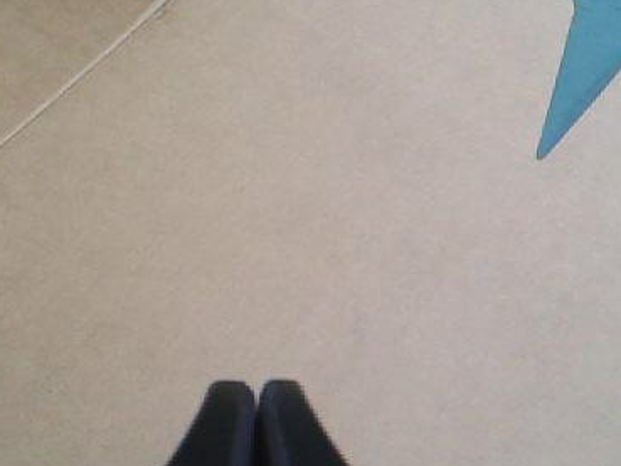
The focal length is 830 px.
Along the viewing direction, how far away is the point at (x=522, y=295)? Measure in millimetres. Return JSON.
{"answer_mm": 334}
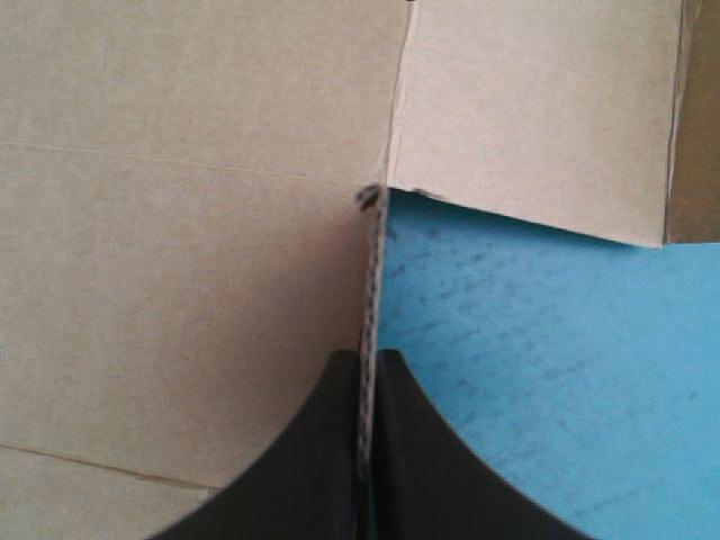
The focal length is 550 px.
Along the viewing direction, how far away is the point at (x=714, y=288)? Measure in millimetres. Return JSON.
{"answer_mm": 203}
